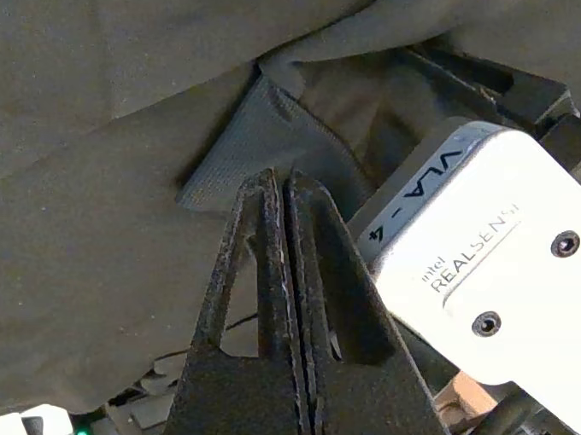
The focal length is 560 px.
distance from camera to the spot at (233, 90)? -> 189 millimetres.
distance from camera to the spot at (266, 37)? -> 175 millimetres.
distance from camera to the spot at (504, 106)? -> 173 millimetres.
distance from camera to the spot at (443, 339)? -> 131 millimetres.
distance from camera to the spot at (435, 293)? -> 126 millimetres.
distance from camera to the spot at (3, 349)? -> 206 millimetres.
